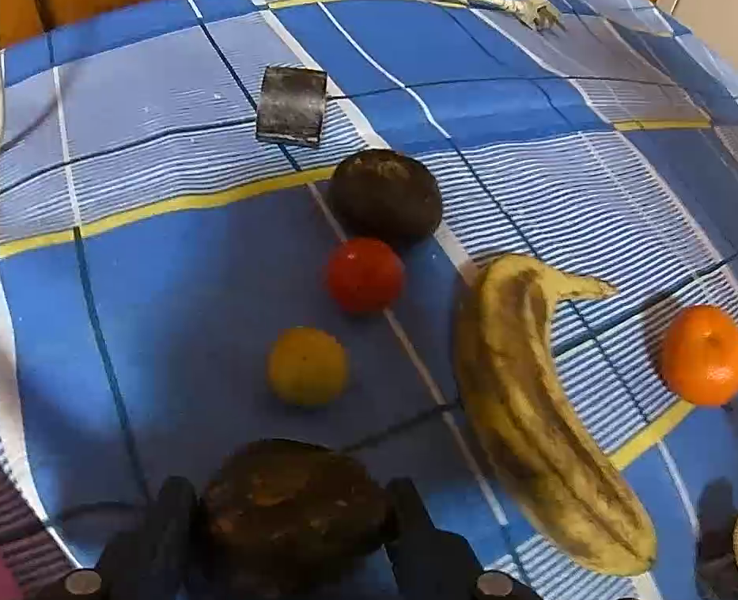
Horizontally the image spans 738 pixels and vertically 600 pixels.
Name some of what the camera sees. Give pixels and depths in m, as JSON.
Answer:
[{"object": "dark brown avocado", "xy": [294, 514], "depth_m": 0.097}, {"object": "dark round fruit", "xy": [386, 196], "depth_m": 0.173}, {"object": "yellow fruit", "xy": [306, 366], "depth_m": 0.134}, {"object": "red tomato", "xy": [363, 275], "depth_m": 0.155}, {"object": "spotted banana", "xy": [536, 410], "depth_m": 0.131}, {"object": "grey cylinder", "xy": [290, 104], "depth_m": 0.186}]

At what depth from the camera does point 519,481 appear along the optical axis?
0.130 meters

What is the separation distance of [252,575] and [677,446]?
16.9cm

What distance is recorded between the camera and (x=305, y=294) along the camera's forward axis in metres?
0.168

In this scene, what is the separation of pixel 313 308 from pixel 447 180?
0.304ft

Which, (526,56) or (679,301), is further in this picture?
(526,56)

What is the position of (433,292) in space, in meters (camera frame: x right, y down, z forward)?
(0.024, -0.003, 0.180)

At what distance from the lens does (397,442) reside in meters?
0.145

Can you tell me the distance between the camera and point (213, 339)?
15.0 centimetres

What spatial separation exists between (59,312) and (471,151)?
0.194 m

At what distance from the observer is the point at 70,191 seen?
0.172m

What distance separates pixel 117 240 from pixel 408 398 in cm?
12.0

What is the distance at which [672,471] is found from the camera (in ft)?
0.514

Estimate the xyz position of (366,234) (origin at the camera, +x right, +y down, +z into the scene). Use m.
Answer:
(-0.001, -0.024, 0.177)

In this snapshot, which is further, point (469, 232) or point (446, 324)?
point (469, 232)

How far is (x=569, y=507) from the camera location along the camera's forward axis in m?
0.121

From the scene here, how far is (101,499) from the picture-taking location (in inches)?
4.15

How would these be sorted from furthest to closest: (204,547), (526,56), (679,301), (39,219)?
1. (526,56)
2. (679,301)
3. (39,219)
4. (204,547)
